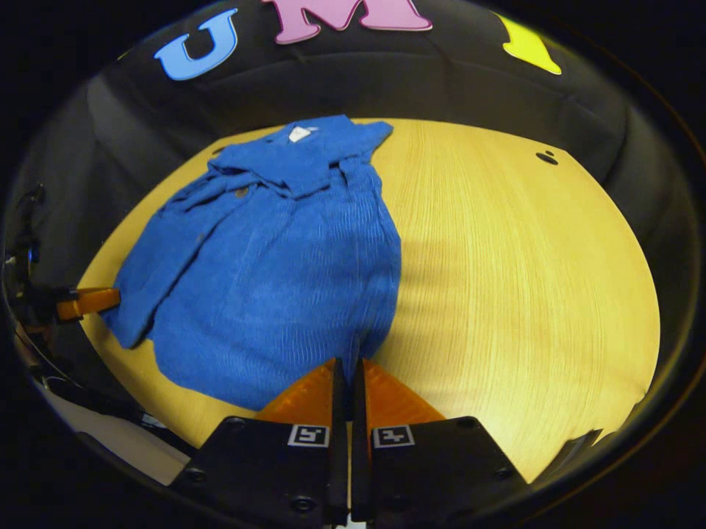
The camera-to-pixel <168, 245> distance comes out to twenty-seven centimetres.
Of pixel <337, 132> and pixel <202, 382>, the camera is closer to pixel <202, 382>.
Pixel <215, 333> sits eighteen centimetres from the camera.
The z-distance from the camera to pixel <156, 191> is forty-seven centimetres.
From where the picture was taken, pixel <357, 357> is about fifteen centimetres away.
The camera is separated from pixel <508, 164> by thirty-two centimetres.
